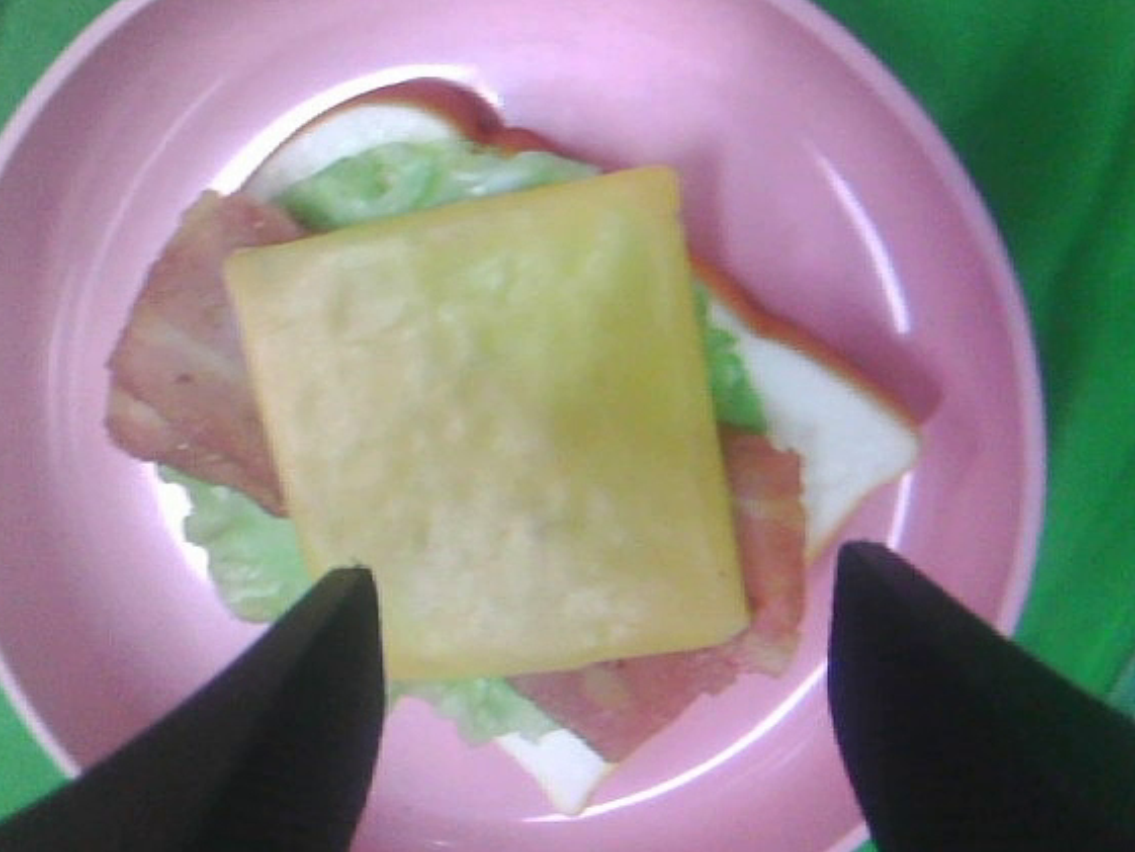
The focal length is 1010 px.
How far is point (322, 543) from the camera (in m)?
0.198
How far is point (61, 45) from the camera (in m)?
0.211
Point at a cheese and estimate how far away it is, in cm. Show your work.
Pixel: (476, 371)
Edges: (447, 206), (524, 670)
Size in pixels = √((524 - 447)² + (670 - 206)²) = 470 px
True size ≈ 9.1 cm
Distance = focal length · true size / size in pixels = 1010 · 9.1 / 470 = 19.6 cm
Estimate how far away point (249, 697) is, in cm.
8.7
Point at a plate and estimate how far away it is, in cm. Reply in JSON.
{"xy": [620, 37], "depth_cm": 18.8}
